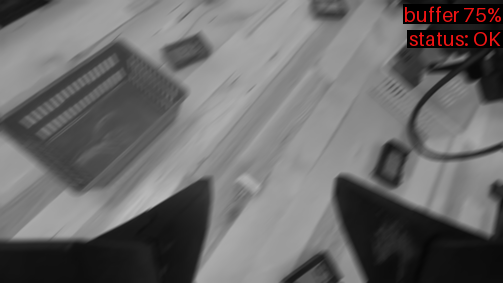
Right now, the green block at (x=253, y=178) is 0.19 metres from the gripper tips.
